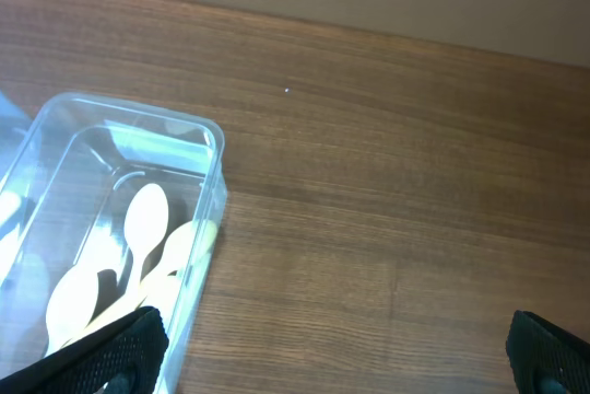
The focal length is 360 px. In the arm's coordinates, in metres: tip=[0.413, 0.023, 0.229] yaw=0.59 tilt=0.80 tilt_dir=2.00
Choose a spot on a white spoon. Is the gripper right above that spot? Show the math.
White spoon: pixel (148, 209)
Where the gripper would land: (292, 329)
Error right in the image ≈ -0.135 m
Error up in the image ≈ 0.098 m
Image right, in the arm's axes = (cos(yaw), sin(yaw)) = (cos(0.59), sin(0.59)) = (0.831, 0.556)
Image up, in the arm's axes = (-sin(yaw), cos(yaw)) = (-0.556, 0.831)
Move = error right * image right + error up * image up = -0.135 * (0.831, 0.556) + 0.098 * (-0.556, 0.831) = (-0.167, 0.006) m
Target = tip + move = (0.413, 0.023) + (-0.167, 0.006) = (0.246, 0.029) m
Length of the move = sqrt((-0.167)^2 + 0.006^2) = 0.167 m
Lined up (within 0.02 m)? 0.167 >= 0.02, so no
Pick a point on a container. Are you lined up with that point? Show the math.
Container: pixel (121, 146)
Where the gripper would land: (292, 329)
Error right in the image ≈ -0.163 m
Error up in the image ≈ 0.151 m
Image right, in the arm's axes = (cos(yaw), sin(yaw)) = (cos(0.59), sin(0.59)) = (0.831, 0.556)
Image up, in the arm's axes = (-sin(yaw), cos(yaw)) = (-0.556, 0.831)
Move = error right * image right + error up * image up = -0.163 * (0.831, 0.556) + 0.151 * (-0.556, 0.831) = (-0.219, 0.035) m
Target = tip + move = (0.413, 0.023) + (-0.219, 0.035) = (0.194, 0.058) m
Length of the move = sqrt((-0.219)^2 + 0.035^2) = 0.222 m
Lined up (within 0.02 m)? 0.222 >= 0.02, so no
